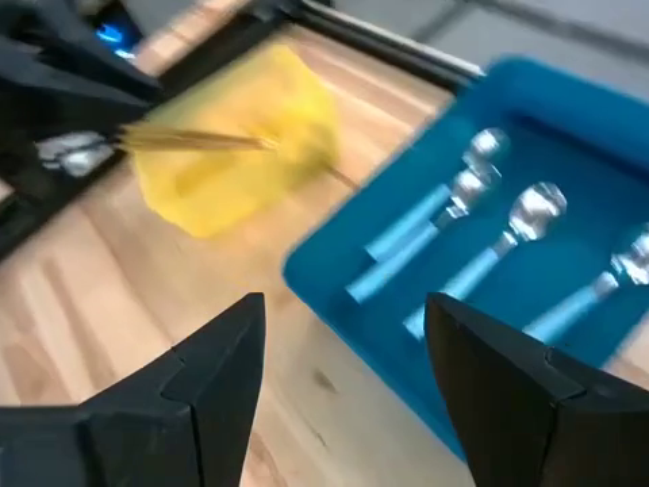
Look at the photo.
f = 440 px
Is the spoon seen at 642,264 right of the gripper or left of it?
Right, no doubt.

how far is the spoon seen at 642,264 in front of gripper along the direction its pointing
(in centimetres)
17.0cm ahead.

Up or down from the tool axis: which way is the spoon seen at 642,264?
It's down in the gripper's frame.

